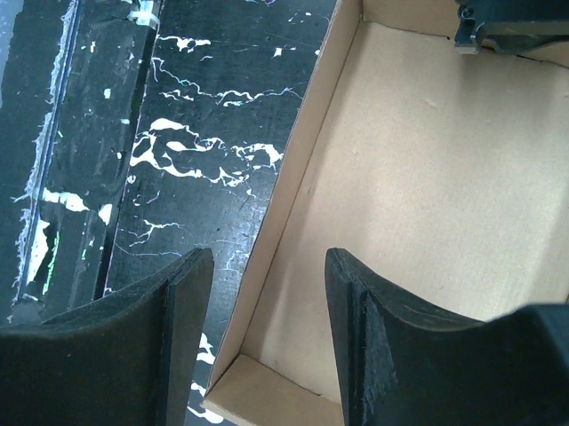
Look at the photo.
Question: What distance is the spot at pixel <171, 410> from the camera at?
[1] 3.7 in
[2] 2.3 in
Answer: 1

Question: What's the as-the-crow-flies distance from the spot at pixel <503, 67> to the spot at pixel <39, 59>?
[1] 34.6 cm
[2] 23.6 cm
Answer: 1

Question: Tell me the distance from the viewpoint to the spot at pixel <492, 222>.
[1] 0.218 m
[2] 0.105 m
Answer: 1

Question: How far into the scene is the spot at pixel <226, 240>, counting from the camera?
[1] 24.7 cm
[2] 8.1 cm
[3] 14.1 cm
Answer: 1

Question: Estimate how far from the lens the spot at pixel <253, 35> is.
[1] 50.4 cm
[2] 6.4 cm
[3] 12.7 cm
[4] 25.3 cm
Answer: 4

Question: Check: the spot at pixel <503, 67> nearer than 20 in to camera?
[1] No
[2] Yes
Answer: 2

